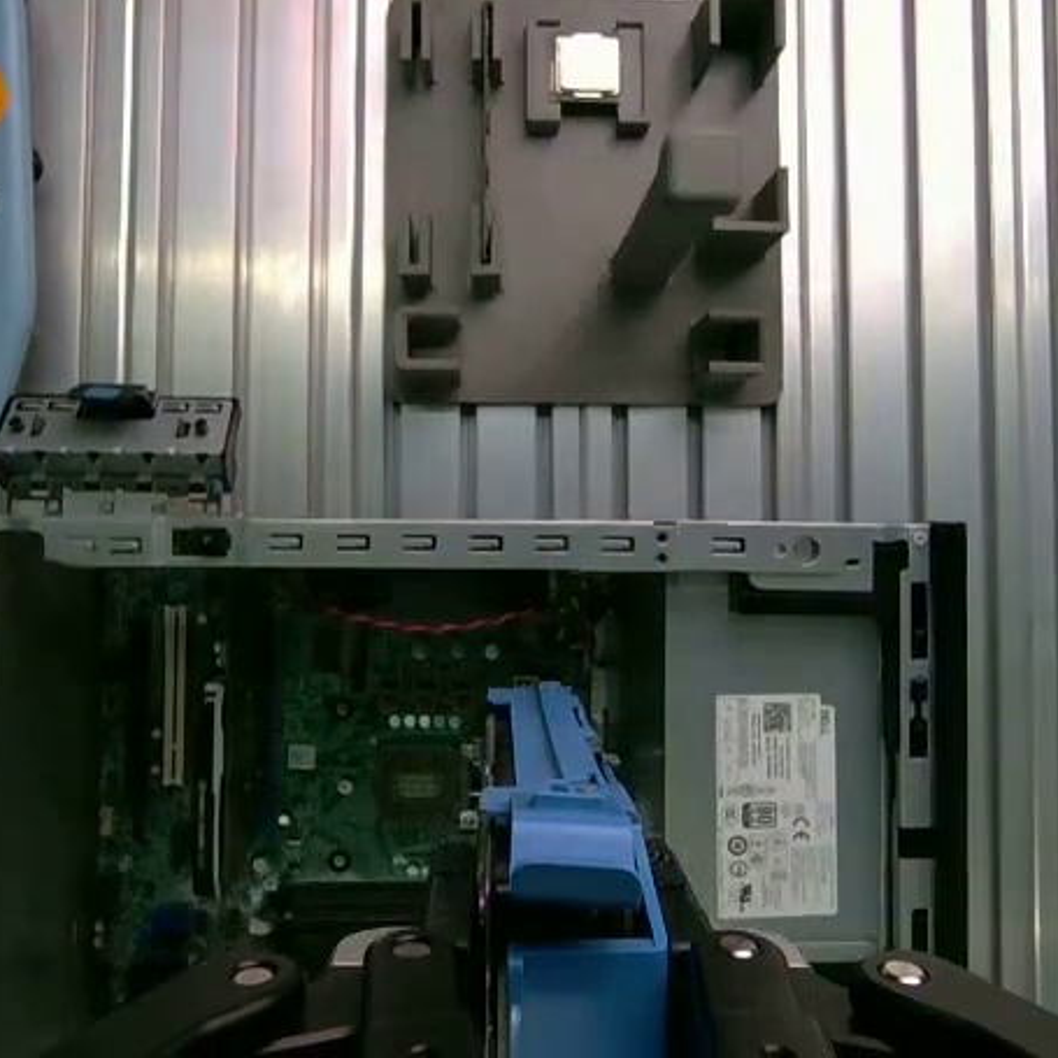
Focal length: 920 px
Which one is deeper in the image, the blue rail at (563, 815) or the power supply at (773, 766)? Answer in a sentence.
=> The power supply is further.
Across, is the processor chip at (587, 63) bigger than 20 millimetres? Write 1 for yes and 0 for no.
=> 1
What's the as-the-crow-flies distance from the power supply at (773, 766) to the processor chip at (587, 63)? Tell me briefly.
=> Just about 354 millimetres.
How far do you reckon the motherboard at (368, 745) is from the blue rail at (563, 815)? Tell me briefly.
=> Somewhere around 345 millimetres.
